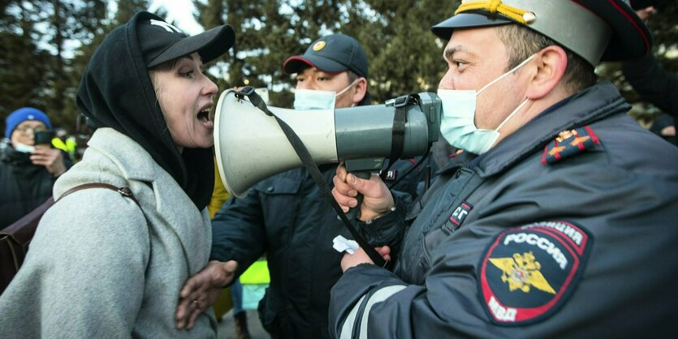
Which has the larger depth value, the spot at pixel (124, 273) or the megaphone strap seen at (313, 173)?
megaphone strap seen at (313, 173)
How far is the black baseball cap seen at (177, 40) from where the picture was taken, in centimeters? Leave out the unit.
69.9
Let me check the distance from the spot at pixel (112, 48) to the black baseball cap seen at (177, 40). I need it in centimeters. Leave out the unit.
9.0
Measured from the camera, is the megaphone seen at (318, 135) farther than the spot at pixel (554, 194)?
Yes.
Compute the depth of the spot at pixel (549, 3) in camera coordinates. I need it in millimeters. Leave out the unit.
607
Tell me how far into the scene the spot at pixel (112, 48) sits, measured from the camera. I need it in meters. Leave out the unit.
0.664
